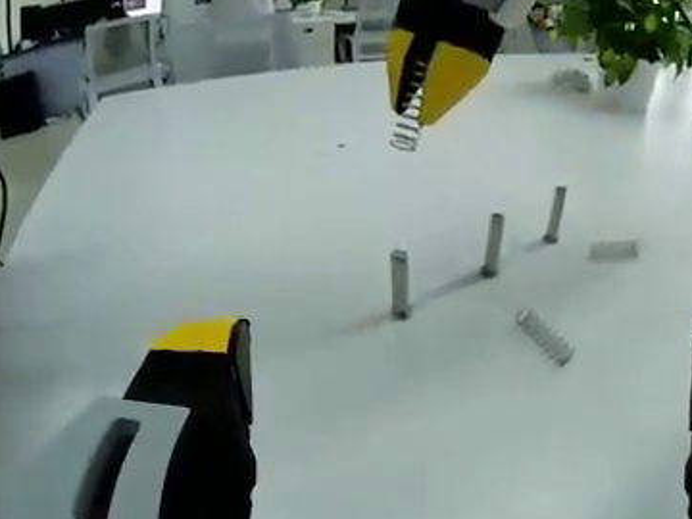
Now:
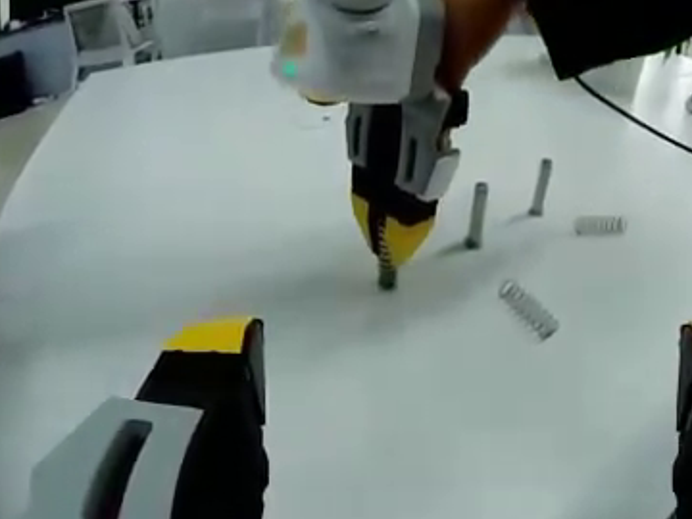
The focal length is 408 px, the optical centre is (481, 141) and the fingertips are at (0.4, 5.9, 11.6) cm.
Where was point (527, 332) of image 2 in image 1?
[544, 360]
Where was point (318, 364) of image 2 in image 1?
[329, 387]
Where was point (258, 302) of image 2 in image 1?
[275, 329]
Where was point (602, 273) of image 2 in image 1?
[617, 298]
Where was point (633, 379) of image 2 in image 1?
[645, 408]
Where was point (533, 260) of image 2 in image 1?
[549, 287]
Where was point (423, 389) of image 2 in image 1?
[440, 416]
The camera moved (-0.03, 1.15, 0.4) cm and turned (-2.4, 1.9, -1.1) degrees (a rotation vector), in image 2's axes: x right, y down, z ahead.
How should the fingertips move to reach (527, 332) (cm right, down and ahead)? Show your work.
Same point in image 1: (544, 360)
Lens distortion: too large to triangulate
Depth by eye ≈ 26.0 cm
Right of the camera ≈ 3.2 cm
Down from the camera ≈ 13.3 cm
From the fingertips = (right, down, depth) − fingertips = (3.2, 13.3, 26.0) − (0.4, 5.9, 11.6) = (2.8, 7.4, 14.4) cm
Between the fingers? no
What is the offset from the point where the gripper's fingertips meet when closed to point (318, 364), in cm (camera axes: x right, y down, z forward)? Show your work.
Same point in image 1: (329, 387)
Lens distortion: too large to triangulate
Depth by eye ≈ 20.9 cm
Right of the camera ≈ -10.0 cm
Down from the camera ≈ 13.7 cm
From the fingertips = (right, down, depth) − fingertips = (-10.0, 13.7, 20.9) − (0.4, 5.9, 11.6) = (-10.4, 7.8, 9.3) cm
Between the fingers? no
